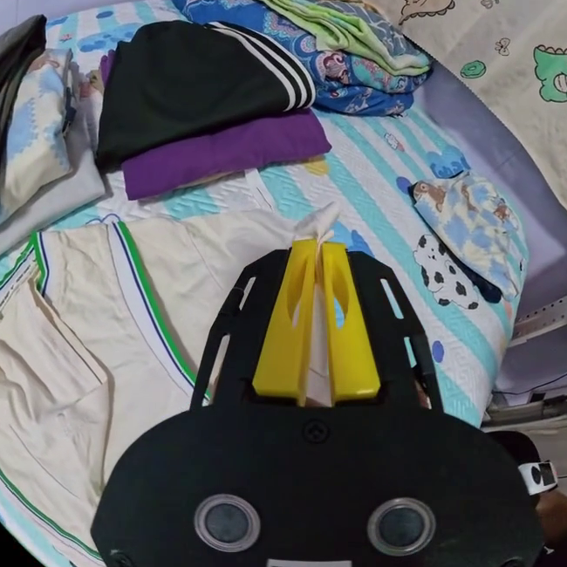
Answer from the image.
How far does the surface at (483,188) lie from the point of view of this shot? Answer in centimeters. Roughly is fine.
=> The surface at (483,188) sits about 51 centimeters away.
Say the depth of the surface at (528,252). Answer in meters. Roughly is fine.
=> It's about 0.61 meters away.
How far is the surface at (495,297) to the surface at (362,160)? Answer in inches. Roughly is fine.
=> About 17 inches.
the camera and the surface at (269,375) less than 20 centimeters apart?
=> Yes.
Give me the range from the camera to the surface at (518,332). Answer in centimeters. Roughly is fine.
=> It's roughly 59 centimeters from the lens.
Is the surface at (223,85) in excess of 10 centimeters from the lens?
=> Yes.
